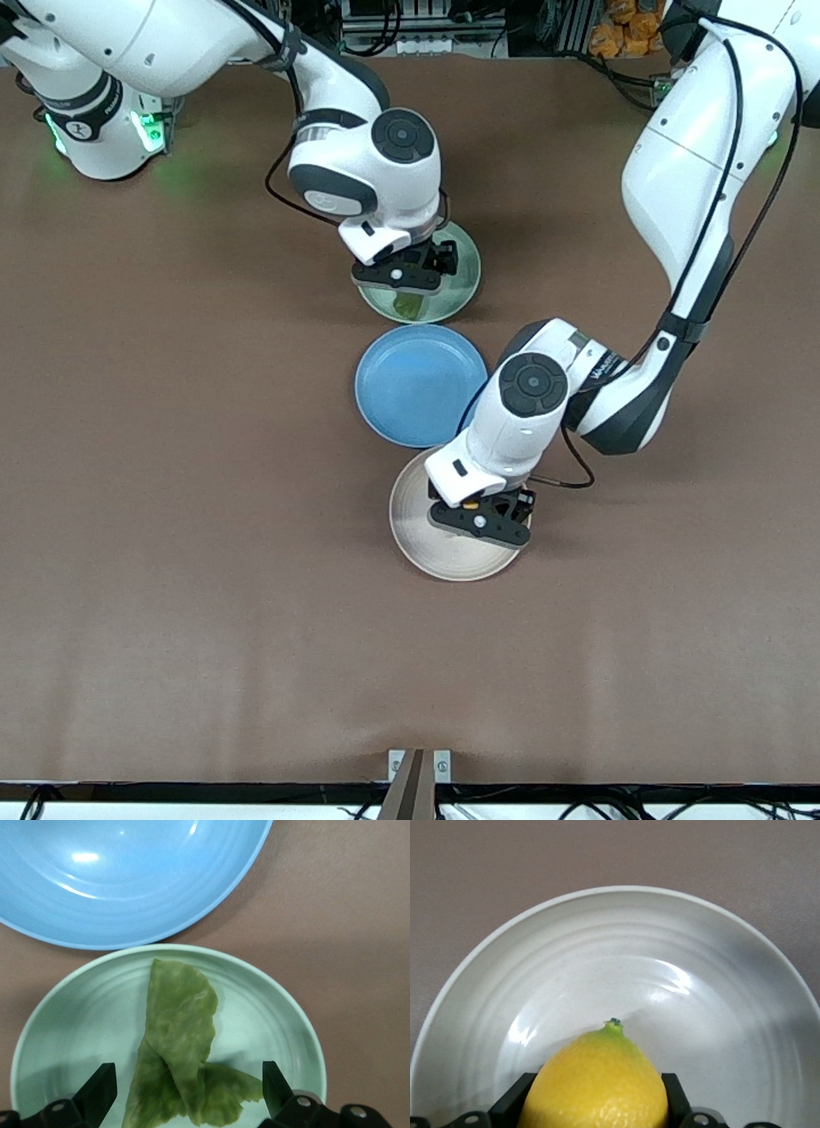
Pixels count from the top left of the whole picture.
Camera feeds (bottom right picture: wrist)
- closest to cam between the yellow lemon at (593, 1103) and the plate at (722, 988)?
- The yellow lemon.
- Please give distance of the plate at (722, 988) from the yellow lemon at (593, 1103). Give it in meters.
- 0.089 meters.
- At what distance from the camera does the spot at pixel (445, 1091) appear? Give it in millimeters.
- 145 millimeters.
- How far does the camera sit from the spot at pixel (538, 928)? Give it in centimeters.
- 15.0 centimeters.
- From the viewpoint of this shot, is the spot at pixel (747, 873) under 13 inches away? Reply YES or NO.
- YES.
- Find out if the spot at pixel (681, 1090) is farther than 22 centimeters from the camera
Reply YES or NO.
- NO.
